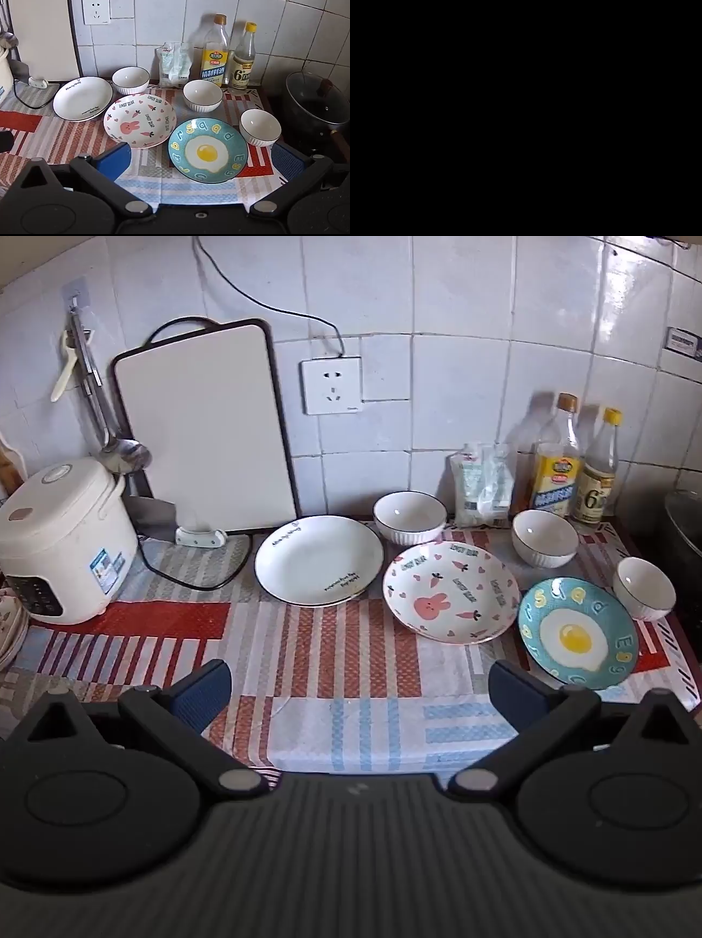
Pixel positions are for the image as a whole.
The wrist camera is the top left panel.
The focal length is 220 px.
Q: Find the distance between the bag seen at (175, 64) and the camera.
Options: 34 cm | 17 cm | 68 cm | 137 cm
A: 68 cm
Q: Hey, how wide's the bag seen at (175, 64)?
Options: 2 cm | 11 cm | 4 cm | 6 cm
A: 11 cm
